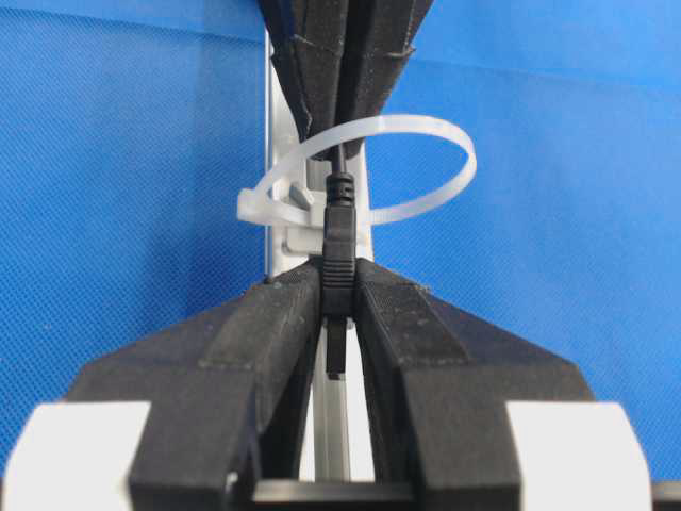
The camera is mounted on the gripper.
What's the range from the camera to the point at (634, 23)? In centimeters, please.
About 30.8 centimeters.
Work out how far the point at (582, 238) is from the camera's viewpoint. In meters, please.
Maybe 0.243 meters.
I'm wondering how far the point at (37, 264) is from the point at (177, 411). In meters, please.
It comes to 0.150 meters.
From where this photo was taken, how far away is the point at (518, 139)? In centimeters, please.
I'd say 26.0 centimeters.
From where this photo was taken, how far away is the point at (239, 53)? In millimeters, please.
254 millimeters or so.
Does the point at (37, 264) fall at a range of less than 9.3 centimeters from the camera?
No.
